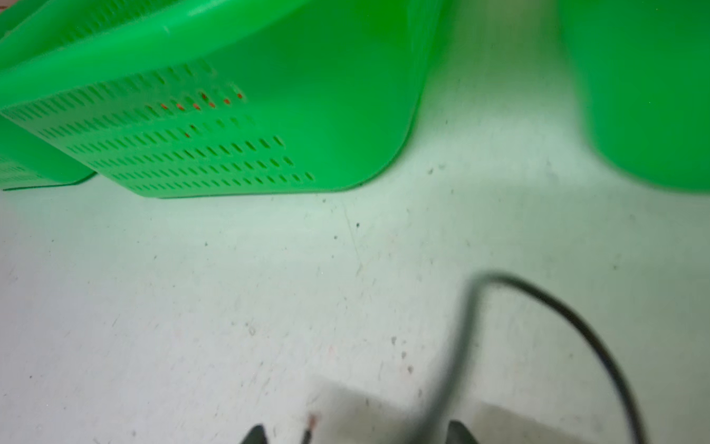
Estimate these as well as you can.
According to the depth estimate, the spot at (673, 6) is 73 millimetres from the camera.
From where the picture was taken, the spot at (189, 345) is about 155 millimetres away.
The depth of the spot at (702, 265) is 103 millimetres.
